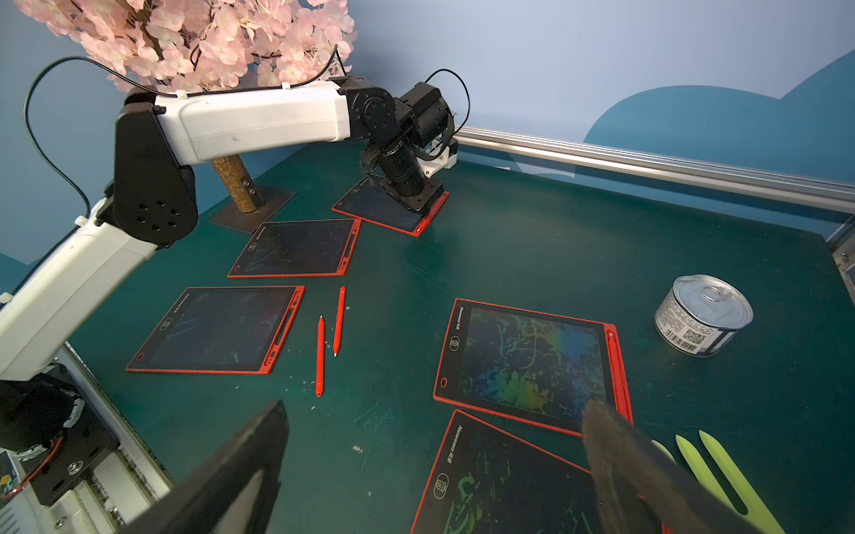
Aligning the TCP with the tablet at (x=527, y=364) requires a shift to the right.
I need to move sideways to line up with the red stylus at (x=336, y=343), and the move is 13.7cm left.
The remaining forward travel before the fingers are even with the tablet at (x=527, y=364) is 23.0cm.
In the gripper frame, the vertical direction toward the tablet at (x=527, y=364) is down.
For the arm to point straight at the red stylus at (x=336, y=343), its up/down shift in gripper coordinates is 22.2cm down.
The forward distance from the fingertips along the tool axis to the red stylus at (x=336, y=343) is 27.1cm.
